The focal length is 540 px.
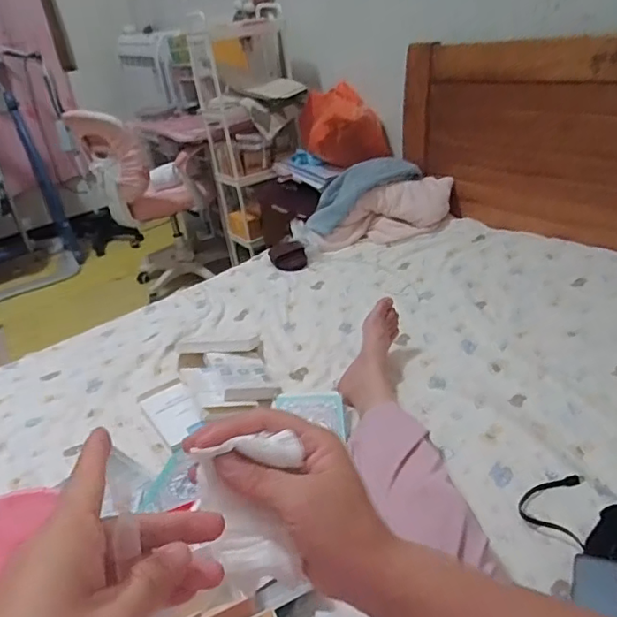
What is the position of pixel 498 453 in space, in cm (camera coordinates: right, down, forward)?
(28.4, 21.6, 80.2)

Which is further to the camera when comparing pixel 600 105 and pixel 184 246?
pixel 184 246

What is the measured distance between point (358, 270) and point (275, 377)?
446mm

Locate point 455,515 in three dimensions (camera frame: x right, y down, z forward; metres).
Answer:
(0.161, 0.227, 0.588)

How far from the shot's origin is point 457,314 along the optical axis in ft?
3.83

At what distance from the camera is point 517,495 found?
0.74m

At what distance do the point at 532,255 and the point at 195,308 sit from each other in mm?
843

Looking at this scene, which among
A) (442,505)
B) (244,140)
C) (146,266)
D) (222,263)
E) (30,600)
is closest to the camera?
(30,600)

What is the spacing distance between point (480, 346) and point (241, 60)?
65.38 inches

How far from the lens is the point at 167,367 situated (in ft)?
3.70

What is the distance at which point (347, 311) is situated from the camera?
1.24m

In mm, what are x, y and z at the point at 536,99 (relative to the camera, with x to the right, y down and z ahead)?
(600, -551, 1414)

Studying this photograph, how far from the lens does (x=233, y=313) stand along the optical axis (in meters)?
1.30

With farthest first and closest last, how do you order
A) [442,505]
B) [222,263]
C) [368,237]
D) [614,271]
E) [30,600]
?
[222,263] → [368,237] → [614,271] → [442,505] → [30,600]

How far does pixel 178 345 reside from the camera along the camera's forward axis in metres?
1.13

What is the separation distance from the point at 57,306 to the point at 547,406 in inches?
97.58

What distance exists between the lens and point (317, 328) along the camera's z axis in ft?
3.95

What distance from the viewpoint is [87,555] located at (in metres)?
0.20

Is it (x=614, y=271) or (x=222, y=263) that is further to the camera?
(x=222, y=263)

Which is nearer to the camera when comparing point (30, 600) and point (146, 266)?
point (30, 600)

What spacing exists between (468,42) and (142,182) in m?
1.37

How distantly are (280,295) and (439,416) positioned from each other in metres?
0.59

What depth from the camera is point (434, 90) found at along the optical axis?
161.8 cm
